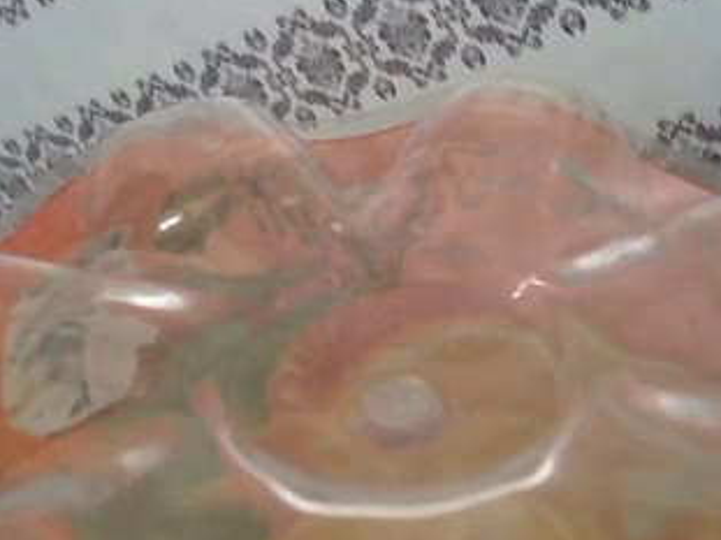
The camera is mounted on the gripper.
the point at column 33, row 114 depth from viewpoint (inches)	25.6
depth at the point at column 534, row 26 (inches)	18.9
the point at column 304, row 112 range from camera (inches)	22.4
the point at column 54, row 12 observed depth (inches)	22.9
depth of the point at column 673, row 89 (inches)	18.8
sensor-to-point at column 673, row 140 distance (inches)	19.5
